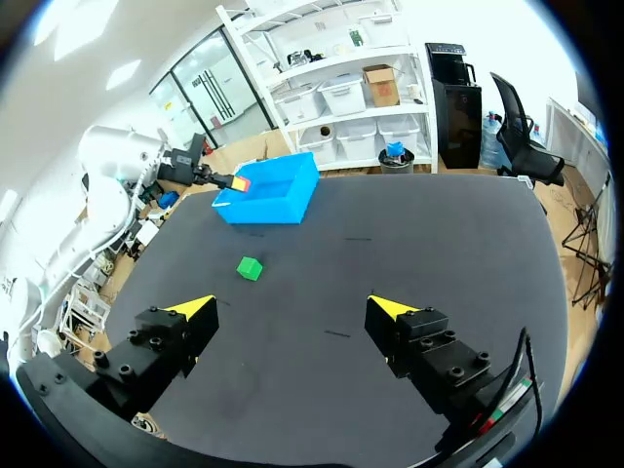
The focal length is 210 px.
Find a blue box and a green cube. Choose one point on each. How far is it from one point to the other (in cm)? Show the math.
Blue box: at (268, 191), depth ≈ 54.6 cm
Green cube: at (251, 268), depth ≈ 34.9 cm
Offset in the image plane ≈ 16.9 cm
Depth offset = 54.6 − 34.9 = 19.7 cm
Total distance = √(offset in the image plane² + depth offset²) = √(16.9² + 19.7²) = 26.0 cm
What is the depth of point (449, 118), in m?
1.010
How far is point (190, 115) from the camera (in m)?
3.497
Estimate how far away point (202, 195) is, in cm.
72.7
